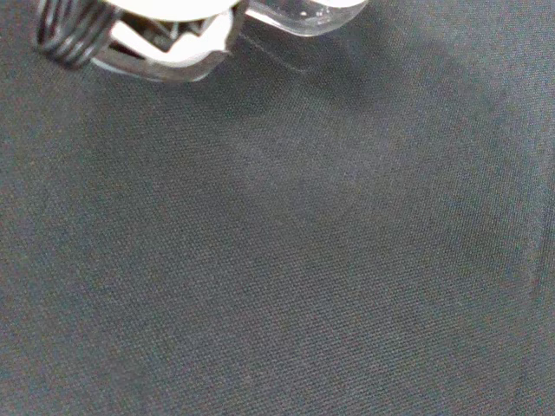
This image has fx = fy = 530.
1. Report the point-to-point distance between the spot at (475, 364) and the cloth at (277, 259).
about 6cm
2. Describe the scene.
A dark grey, finely woven surface that looks like fabric fills most of the view. At the top edge, towards the left, is a partly visible white and black device with a ribbed black part, and a clear, rounded, shiny piece sits to its right. The rest of the surface looks empty.
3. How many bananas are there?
There are no bananas in view.
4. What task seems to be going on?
No clear task can be made out, as the view is mostly an empty dark surface.
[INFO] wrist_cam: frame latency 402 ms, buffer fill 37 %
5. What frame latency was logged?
402 ms
